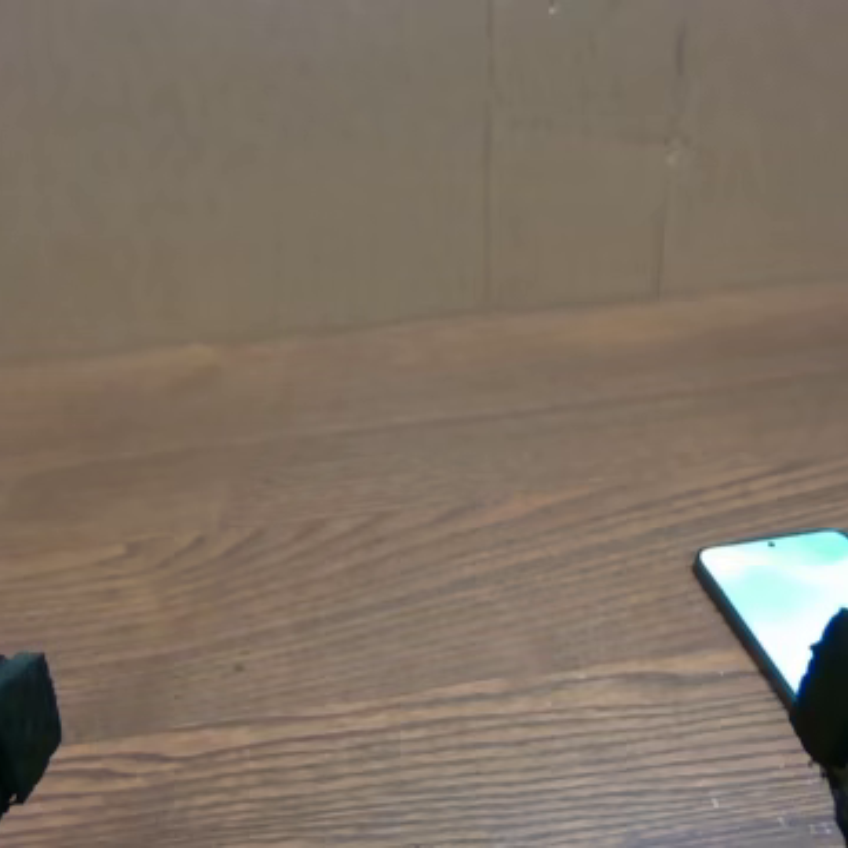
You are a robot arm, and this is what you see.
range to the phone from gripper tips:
11.6 inches.
